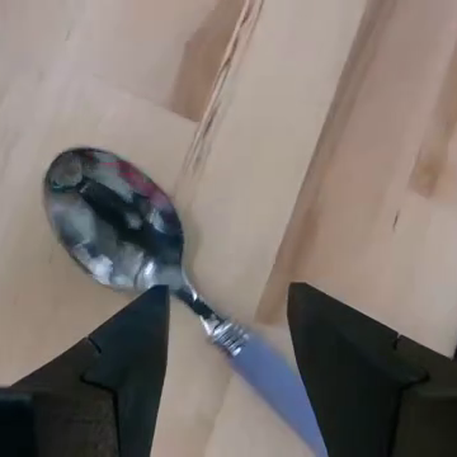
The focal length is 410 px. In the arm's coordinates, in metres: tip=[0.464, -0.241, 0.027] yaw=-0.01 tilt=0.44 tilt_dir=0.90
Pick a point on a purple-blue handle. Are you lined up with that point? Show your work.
Purple-blue handle: at (260, 363)
Spot straight below the gripper: (209, 291)
Gap right in the image ≈ 0.016 m
Gap up in the image ≈ -0.024 m
Image right, in the arm's axes = (cos(yaw), sin(yaw)) = (cos(-0.01), sin(-0.01)) = (1.000, -0.010)
Image up, in the arm's axes = (-sin(yaw), cos(yaw)) = (0.010, 1.000)
Move = gap right × image right + gap up × image up = 0.016 × (1.000, -0.010) + (-0.024) × (0.010, 1.000) = (0.016, -0.024) m
New position = tip + move = (0.464, -0.241) + (0.016, -0.024) = (0.480, -0.265) m
Distance to move = √(0.016² + (-0.024)²) = 0.029 m
Lined up (within 0.02 m)? 0.029 ≥ 0.02, so no
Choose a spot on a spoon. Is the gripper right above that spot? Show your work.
Spoon: at (116, 226)
Spot straight below the gripper: (209, 291)
Gap right in the image ≈ -0.030 m
Gap up in the image ≈ 0.021 m
Image right, in the arm's axes = (cos(yaw), sin(yaw)) = (cos(-0.01), sin(-0.01)) = (1.000, -0.010)
Image up, in the arm's axes = (-sin(yaw), cos(yaw)) = (0.010, 1.000)
Move = gap right × image right + gap up × image up = -0.030 × (1.000, -0.010) + 0.021 × (0.010, 1.000) = (-0.030, 0.021) m
New position = tip + move = (0.464, -0.241) + (-0.030, 0.021) = (0.434, -0.220) m
Distance to move = √((-0.030)² + 0.021²) = 0.037 m
Lined up (within 0.02 m)? 0.037 ≥ 0.02, so no
